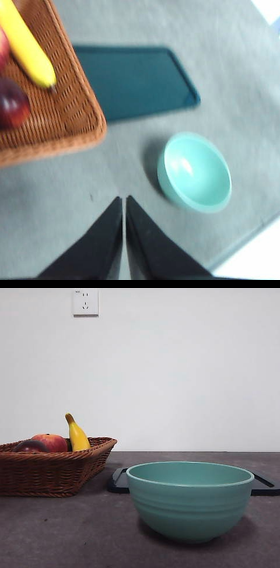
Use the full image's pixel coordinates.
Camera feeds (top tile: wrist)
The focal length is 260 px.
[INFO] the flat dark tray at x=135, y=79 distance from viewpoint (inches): 19.8
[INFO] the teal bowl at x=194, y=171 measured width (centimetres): 12.2
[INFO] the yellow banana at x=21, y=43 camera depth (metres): 0.364
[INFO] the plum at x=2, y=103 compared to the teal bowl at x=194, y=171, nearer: plum
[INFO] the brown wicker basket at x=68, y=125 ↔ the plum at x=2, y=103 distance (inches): 4.0
